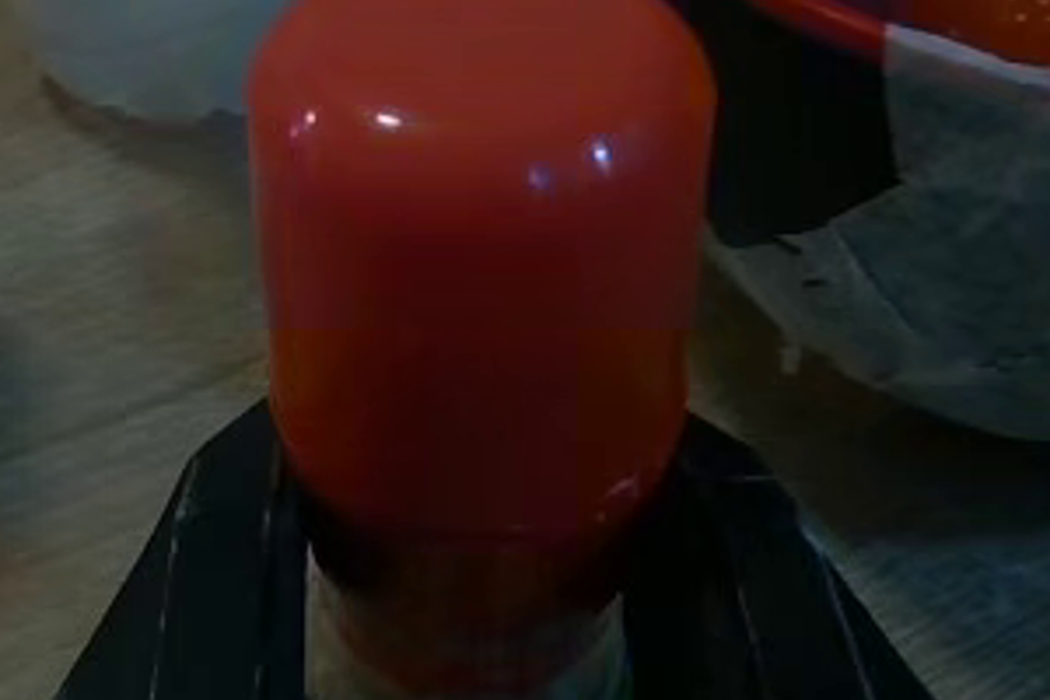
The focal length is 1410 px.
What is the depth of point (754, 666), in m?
0.073
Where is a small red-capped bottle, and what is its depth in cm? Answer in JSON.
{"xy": [481, 113], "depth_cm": 7.1}
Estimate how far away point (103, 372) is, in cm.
19.0
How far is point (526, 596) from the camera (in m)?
0.087
